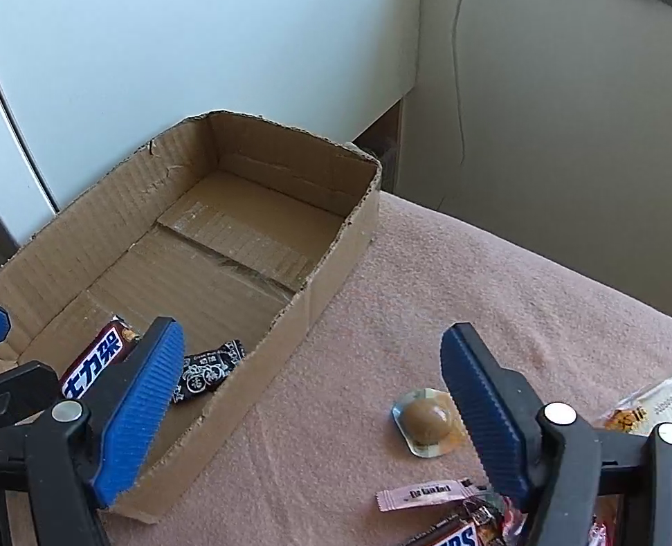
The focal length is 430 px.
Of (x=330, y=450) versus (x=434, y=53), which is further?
(x=434, y=53)

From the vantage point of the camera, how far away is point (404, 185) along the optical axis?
34.33 inches

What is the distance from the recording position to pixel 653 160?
50.7 centimetres

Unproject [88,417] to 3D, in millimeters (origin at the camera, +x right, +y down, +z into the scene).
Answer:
(-48, 30, 71)

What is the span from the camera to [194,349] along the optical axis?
252mm

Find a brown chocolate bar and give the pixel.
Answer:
(99,357)

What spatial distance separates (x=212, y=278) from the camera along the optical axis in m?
0.285

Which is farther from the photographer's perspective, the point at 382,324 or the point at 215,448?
the point at 382,324

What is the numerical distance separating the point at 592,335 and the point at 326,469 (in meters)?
0.192

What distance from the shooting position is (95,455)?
0.215 ft

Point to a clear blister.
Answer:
(428, 419)

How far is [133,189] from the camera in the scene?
29.0 centimetres

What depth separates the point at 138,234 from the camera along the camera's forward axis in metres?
0.306

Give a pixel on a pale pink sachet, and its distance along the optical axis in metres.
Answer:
(424,495), 0.189 metres

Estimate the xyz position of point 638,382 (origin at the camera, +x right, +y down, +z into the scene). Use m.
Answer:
(0.202, 0.080, 0.226)

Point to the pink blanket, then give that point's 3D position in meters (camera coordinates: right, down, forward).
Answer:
(549, 277), at (0.155, 0.007, 0.283)

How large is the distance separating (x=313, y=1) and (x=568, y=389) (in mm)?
430

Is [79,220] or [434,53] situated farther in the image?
[434,53]

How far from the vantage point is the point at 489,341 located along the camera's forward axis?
25.4 centimetres

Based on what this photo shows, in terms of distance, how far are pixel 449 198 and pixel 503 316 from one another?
57.9 cm

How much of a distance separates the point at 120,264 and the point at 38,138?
0.372 feet
